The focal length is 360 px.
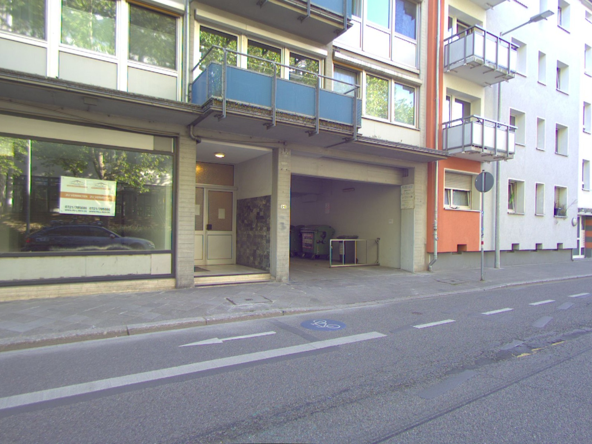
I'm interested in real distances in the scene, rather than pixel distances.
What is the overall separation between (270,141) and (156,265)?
159 inches

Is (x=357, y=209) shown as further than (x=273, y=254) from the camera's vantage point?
Yes

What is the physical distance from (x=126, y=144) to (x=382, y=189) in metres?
9.12

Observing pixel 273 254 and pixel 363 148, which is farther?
pixel 363 148

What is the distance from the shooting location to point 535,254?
16950mm

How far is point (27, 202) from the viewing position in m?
17.0

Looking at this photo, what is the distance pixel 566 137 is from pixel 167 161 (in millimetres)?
18609

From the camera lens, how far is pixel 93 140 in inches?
283

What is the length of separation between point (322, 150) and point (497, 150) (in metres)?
7.36

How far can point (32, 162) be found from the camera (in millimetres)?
11926

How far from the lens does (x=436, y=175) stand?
12755 millimetres

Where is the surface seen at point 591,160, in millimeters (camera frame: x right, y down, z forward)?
(15153, -3033, 19675)

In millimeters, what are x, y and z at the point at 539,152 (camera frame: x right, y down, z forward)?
(10663, -2918, 16655)

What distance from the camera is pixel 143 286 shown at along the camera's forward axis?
25.2 feet

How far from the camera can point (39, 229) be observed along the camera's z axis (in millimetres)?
17901

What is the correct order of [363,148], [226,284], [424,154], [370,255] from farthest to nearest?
[370,255] > [424,154] > [363,148] > [226,284]

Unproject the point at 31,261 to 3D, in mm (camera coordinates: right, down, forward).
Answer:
(-4993, 709, 6599)

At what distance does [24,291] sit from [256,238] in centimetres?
546

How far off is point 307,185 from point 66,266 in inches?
430

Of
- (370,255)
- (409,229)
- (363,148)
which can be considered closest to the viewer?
(363,148)

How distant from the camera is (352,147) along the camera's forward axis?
10498 millimetres

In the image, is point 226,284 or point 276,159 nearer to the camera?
point 226,284

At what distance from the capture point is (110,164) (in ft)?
31.8
